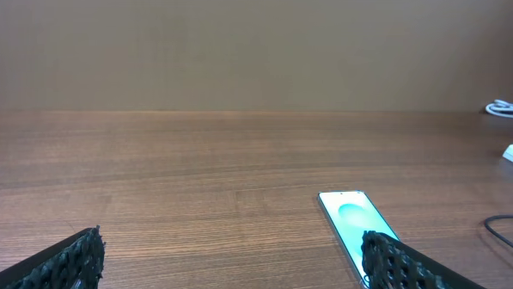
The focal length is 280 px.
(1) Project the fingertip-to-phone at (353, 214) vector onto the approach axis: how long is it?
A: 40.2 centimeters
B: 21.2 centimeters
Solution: B: 21.2 centimeters
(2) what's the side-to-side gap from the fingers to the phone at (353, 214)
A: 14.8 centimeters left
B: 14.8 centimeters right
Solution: B: 14.8 centimeters right
